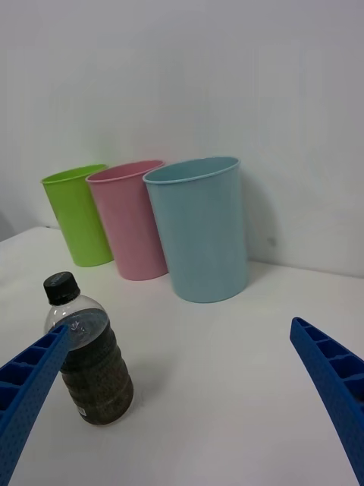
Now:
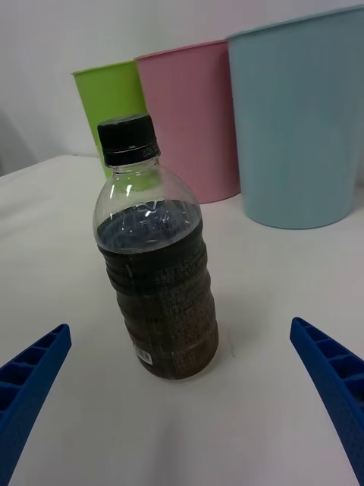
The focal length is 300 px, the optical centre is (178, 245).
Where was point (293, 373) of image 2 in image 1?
[175, 414]
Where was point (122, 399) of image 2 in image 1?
[66, 441]
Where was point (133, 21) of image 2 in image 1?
[90, 136]
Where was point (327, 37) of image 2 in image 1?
[199, 191]
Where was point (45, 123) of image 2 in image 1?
[21, 199]
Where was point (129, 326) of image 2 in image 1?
[69, 391]
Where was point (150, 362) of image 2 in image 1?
[85, 414]
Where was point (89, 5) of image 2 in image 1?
[57, 121]
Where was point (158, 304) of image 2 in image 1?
[83, 378]
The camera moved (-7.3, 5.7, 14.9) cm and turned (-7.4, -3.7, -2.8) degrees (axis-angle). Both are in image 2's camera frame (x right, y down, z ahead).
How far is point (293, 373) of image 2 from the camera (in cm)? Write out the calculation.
Match in image 1: (175, 414)
Lens distortion: small
With the camera's turn undone = (175, 414) rotated by (7.4, 3.7, 2.8) degrees = (187, 366)
Parallax in x = 187 - 293 = -106 px
Pixels from centre = 187 - 178 = 9 px
Depth = (focal length · move right - pixels from centre · move ahead) / parallax = (300 · (-7.3) - 9 · 14.9) / (-106) = (-2190 - 134.1) / (-106) = -2324.1 / (-106) = 21.9 cm
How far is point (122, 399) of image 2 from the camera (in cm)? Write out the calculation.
Match in image 1: (66, 441)
Lens distortion: too large to triangulate
Estimated depth ≈ 21.9 cm
